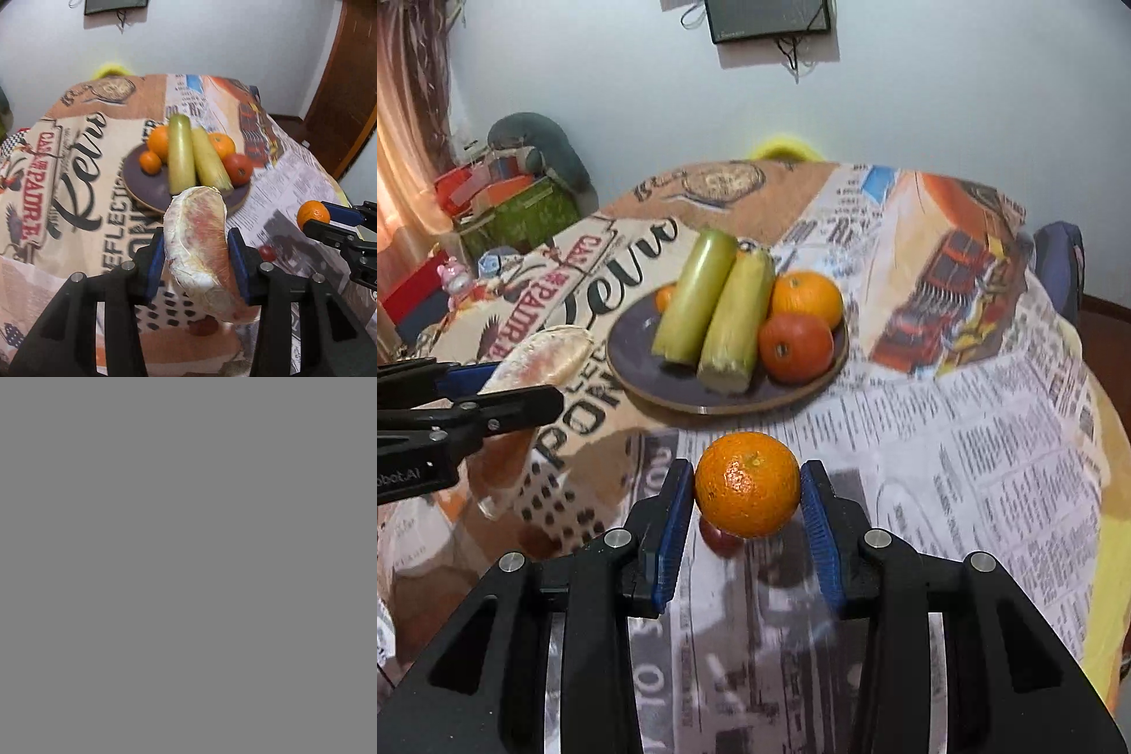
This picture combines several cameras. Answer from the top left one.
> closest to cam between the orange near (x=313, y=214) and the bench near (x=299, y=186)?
the orange
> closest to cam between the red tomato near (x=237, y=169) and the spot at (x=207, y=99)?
the red tomato near (x=237, y=169)
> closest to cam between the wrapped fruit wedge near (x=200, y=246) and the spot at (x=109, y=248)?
the wrapped fruit wedge near (x=200, y=246)
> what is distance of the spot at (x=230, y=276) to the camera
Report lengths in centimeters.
about 9.8 centimeters
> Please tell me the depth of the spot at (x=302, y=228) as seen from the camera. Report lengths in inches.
about 5.5 inches
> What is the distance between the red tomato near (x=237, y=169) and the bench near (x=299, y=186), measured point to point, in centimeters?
about 15.0 centimeters
